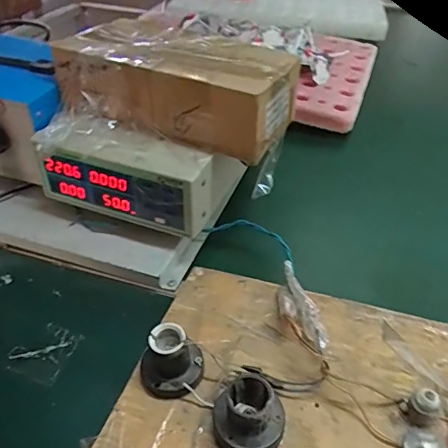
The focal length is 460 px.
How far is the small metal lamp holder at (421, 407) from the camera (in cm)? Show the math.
Opposite edges: (423, 387), (423, 426)
Physical span ≈ 3.3 cm
Span in pixels = 426 - 387 = 39 px
Distance = focal length × physical span / span in pixels = 460 × 3.3 / 39 = 38.9 cm
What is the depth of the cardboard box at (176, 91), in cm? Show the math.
Opposite edges: (51, 51), (294, 112)
Physical span ≈ 29.9 cm
Span in pixels = √((294 - 51)² + (112 - 51)²) = 251 px
Distance = focal length × physical span / span in pixels = 460 × 29.9 / 251 = 54.8 cm
